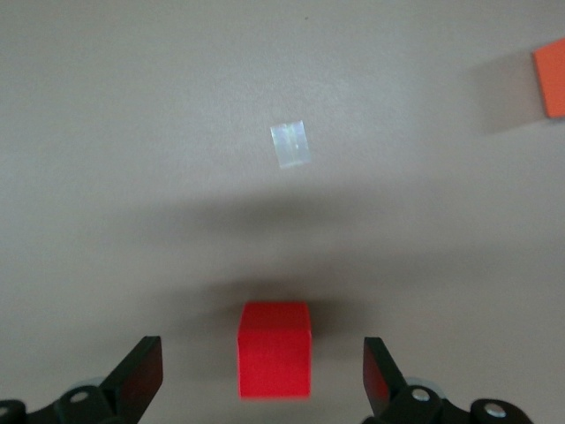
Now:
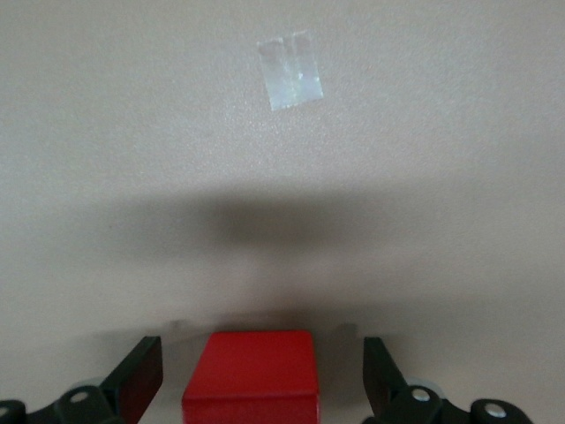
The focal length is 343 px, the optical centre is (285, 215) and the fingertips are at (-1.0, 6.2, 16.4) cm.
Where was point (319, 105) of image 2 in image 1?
[308, 165]
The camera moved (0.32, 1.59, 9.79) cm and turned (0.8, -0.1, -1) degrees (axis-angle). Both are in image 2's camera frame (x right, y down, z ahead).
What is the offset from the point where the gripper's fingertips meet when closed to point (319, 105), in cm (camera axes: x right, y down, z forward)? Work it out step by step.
Same point in image 1: (308, 165)
Lens distortion: small
With the camera's turn undone = (308, 165) rotated by (-0.8, 0.1, 1) degrees = (309, 170)
Parallax in y = 170 - 105 = 65 px
Pixels from centre = 170 - 215 = -45 px
Depth = (focal length · move down - pixels from centre · move ahead) / parallax = (343 · 1.59 - (-45) · 9.79) / 65 = (545.37 - (-440.55)) / 65 = 985.92 / 65 = 15.2 cm
Right of the camera = (x - centre x) · depth / focal length = (319 - 285) · 15.2 / 343 = 1.5 cm
Down from the camera = (y - centre y) · depth / focal length = (105 - 215) · 15.2 / 343 = -4.9 cm
From the fingertips = (right, down, depth) - fingertips = (1.5, -4.9, 15.2) - (-1.0, 6.2, 16.4) = (2.5, -11.1, -1.2) cm
Between the fingers? no
